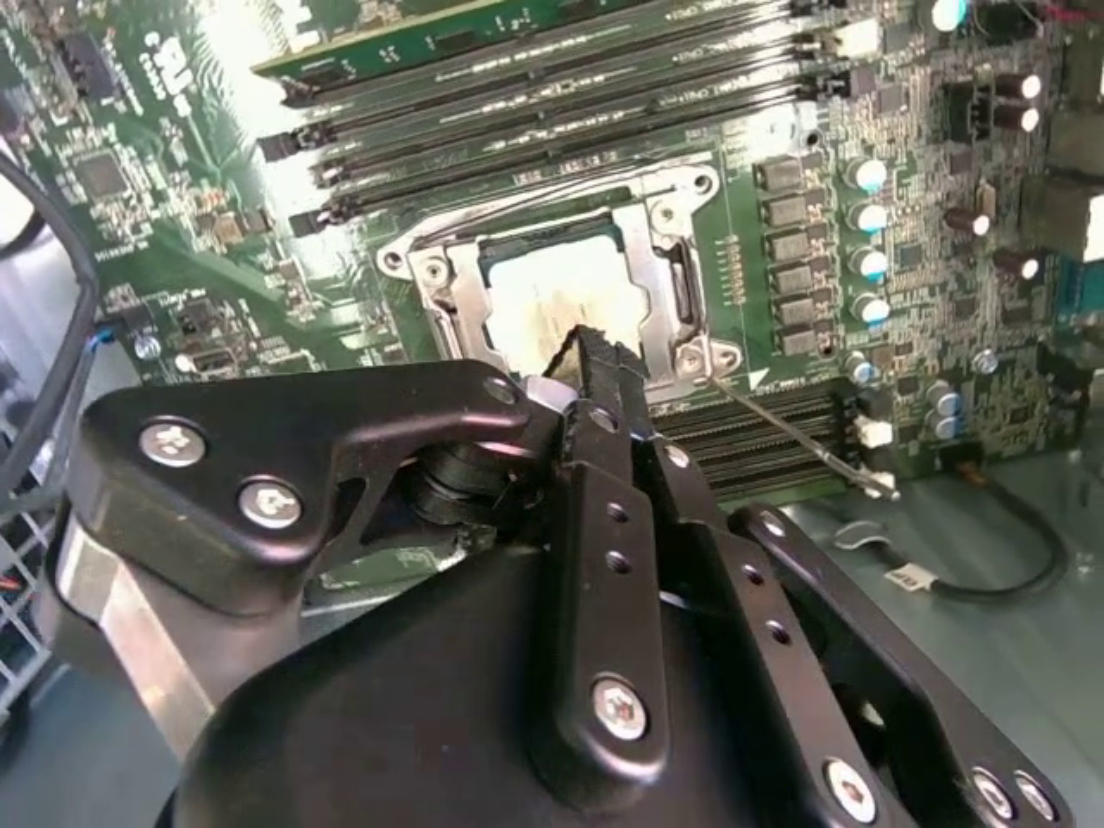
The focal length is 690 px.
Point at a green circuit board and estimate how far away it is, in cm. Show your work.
Position in the image: (247, 154)
Opposite edges: (88, 238), (1016, 238)
Apparent size = 1016 − 88 = 928 px
Real size ≈ 28.0 cm
Depth = focal length × real size / apparent size = 690 × 28.0 / 928 = 20.8 cm
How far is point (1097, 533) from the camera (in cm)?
19.3
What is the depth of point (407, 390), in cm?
9.8
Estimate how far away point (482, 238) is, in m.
0.200
